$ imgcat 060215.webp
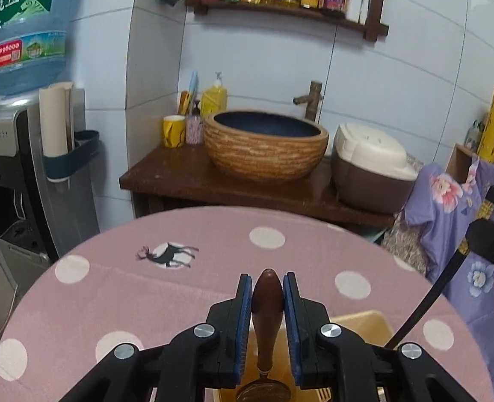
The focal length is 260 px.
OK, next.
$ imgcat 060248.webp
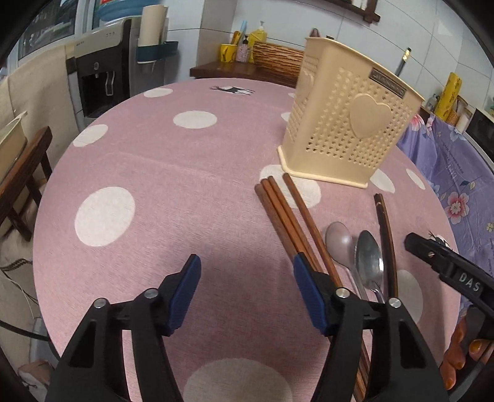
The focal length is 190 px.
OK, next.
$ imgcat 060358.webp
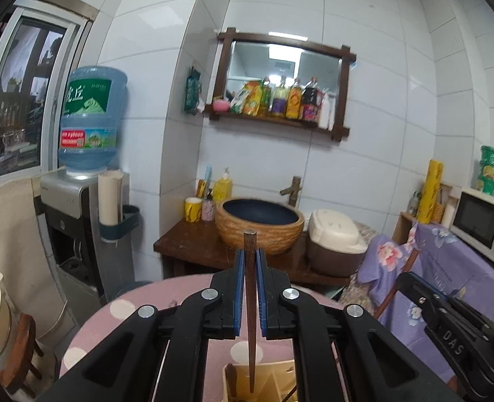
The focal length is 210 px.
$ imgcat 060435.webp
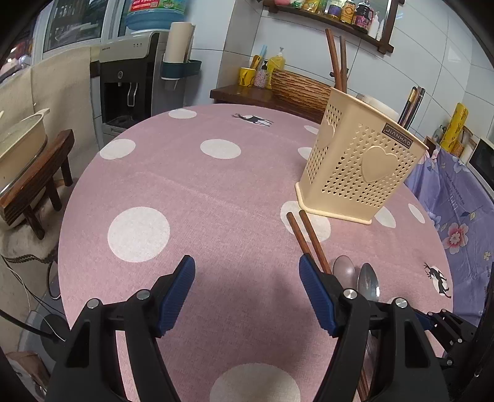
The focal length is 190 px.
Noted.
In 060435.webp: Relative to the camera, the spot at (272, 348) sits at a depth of 4.7 inches.
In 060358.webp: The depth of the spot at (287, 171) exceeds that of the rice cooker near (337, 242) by 17.6 inches.
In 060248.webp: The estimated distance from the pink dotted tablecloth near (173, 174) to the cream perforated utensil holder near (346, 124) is 7.3 inches.
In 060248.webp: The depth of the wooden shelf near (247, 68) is 26.3 inches.
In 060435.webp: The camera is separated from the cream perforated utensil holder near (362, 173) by 7.6 inches.
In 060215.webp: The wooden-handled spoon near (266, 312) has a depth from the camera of 4.3 inches.
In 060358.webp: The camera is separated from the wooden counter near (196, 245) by 31.5 inches.
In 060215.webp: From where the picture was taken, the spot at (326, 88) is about 36.8 inches away.
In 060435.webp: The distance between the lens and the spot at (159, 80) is 21.3 inches.
